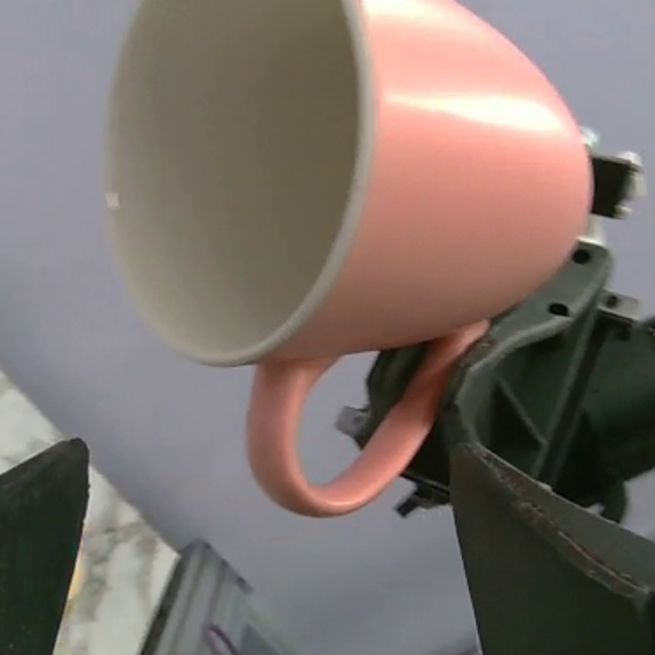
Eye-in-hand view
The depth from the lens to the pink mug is 6.9 inches.
